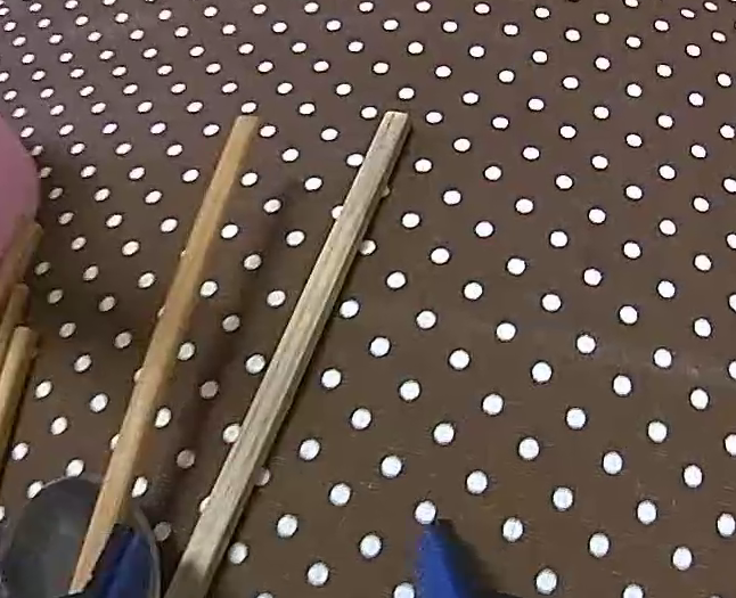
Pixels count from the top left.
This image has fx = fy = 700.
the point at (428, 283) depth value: 156 millimetres
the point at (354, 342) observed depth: 152 millimetres
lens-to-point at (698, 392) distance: 135 millimetres
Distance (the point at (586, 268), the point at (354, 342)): 54 millimetres
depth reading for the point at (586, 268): 153 millimetres
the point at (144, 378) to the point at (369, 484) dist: 49 millimetres
